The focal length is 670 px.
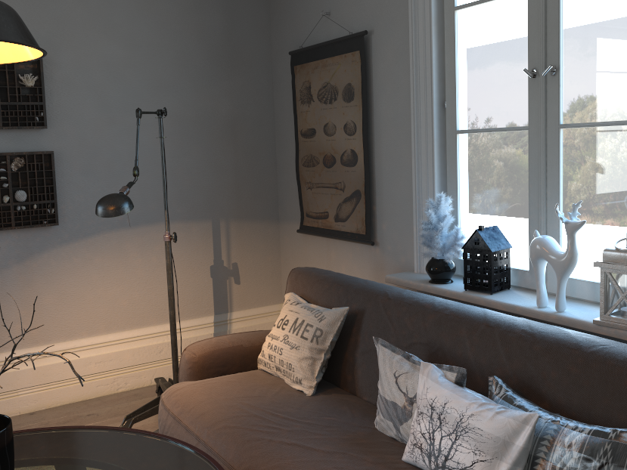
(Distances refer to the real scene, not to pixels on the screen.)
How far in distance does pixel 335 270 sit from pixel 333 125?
0.86 metres

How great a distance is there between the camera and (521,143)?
9.17ft

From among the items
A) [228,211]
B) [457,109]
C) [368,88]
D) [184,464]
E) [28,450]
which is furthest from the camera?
[228,211]

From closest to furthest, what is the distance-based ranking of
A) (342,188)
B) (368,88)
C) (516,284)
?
1. (516,284)
2. (368,88)
3. (342,188)

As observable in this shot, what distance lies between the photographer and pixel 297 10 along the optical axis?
4082mm

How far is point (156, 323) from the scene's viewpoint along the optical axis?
4154 mm

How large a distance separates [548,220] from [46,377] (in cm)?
282

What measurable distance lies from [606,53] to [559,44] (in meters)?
0.21

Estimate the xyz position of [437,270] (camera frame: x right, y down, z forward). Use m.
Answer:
(0.56, 0.16, 3.02)

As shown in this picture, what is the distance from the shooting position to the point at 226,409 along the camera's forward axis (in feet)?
8.39

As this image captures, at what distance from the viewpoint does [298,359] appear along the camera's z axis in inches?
109

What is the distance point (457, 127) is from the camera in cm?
310

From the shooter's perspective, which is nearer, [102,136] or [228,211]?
[102,136]

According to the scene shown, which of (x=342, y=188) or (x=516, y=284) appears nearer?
(x=516, y=284)

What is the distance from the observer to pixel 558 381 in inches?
76.5

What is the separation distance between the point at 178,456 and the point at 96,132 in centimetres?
234

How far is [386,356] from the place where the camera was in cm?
230

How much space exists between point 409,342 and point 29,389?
2.36 meters

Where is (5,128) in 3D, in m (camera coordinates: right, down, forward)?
(-1.64, -0.57, 3.54)

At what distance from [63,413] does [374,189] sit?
211cm

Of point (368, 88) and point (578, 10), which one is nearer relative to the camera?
point (578, 10)

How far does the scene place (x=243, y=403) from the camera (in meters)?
2.60

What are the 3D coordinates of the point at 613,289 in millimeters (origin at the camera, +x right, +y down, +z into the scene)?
(1010, 185, 2273)
